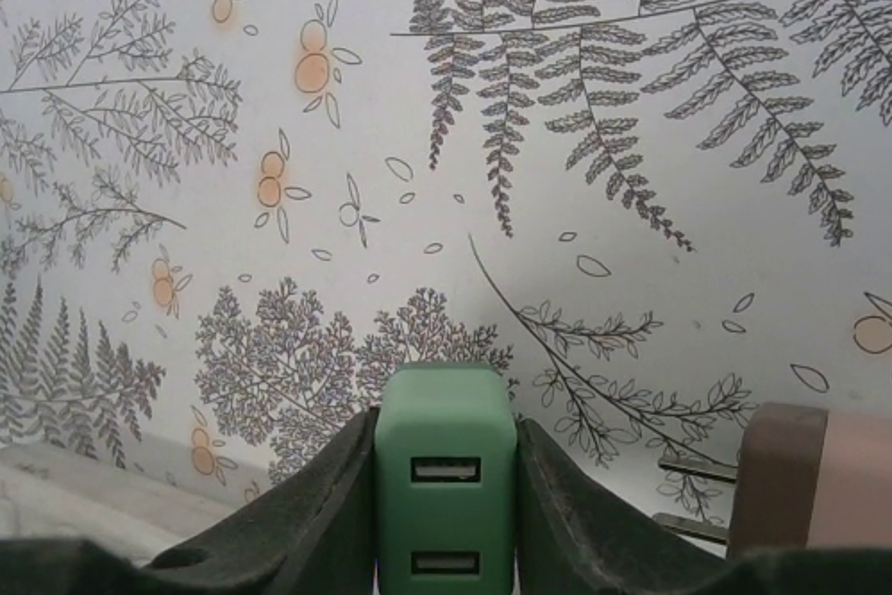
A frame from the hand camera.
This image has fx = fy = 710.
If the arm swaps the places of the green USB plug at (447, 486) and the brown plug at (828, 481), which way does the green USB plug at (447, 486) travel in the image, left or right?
right
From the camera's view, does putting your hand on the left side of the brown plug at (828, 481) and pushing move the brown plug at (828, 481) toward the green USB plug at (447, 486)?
no
